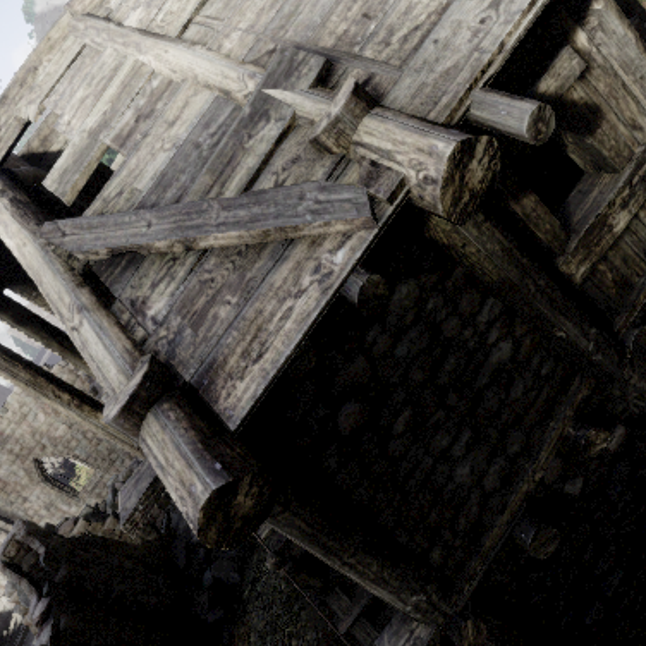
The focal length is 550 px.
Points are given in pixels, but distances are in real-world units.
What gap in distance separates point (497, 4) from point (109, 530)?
20969mm

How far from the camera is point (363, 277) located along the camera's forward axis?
11.5 ft

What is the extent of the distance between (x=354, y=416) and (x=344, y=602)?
242 inches

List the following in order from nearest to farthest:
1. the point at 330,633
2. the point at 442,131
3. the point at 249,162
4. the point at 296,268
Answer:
the point at 442,131 < the point at 296,268 < the point at 249,162 < the point at 330,633

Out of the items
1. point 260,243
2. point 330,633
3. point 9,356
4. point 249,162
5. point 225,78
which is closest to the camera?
point 260,243

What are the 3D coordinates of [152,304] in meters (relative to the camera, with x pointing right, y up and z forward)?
(-1.38, 0.16, 4.41)

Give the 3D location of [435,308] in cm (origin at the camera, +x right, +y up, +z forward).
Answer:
(91, 14, 449)

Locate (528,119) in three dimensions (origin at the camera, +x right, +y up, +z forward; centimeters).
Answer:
(124, 125, 327)

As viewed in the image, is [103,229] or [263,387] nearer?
[263,387]

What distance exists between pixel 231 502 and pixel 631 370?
12.5 ft

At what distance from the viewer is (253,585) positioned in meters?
14.8

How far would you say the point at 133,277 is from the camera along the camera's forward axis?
15.3ft

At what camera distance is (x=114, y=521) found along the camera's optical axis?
20060 millimetres

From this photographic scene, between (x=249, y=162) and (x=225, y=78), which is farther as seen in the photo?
(x=225, y=78)

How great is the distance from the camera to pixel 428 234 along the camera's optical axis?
427cm

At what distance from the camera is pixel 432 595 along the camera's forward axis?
4.93 metres

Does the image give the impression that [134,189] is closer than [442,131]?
No

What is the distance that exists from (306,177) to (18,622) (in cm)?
3314

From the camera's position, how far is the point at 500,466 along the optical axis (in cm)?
502

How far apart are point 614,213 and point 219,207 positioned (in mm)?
3460

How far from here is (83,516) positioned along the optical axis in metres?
20.2

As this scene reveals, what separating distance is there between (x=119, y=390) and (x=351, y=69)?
303 centimetres

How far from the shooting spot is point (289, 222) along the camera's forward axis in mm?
3783
